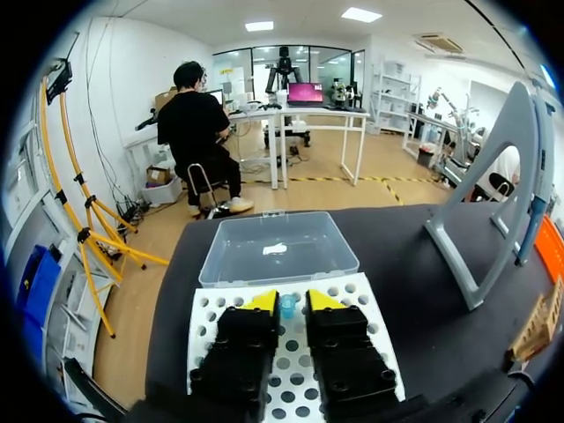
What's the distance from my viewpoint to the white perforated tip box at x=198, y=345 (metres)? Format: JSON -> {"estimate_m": 0.1}
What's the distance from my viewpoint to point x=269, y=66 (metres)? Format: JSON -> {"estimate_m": 3.9}
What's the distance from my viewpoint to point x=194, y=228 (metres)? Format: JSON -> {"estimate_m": 0.3}
